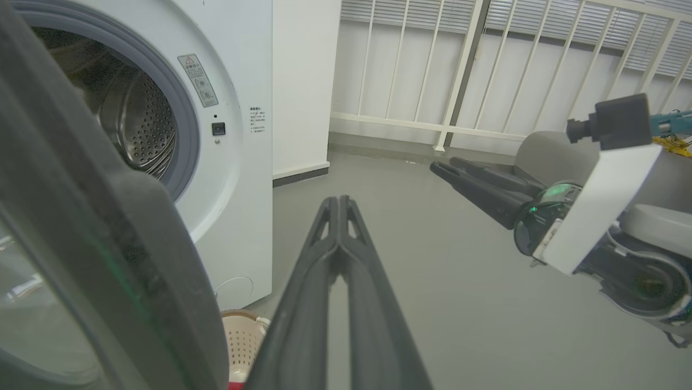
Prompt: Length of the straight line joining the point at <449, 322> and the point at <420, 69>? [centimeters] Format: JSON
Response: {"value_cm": 139.4}

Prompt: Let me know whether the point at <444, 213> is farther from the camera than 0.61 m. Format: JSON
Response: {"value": true}

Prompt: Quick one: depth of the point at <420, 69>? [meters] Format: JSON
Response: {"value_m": 1.574}

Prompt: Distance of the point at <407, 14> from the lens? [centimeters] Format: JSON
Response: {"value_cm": 145.1}

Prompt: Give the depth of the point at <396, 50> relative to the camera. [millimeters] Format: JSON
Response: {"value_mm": 1538}

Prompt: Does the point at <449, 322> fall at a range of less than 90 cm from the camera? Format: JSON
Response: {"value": true}

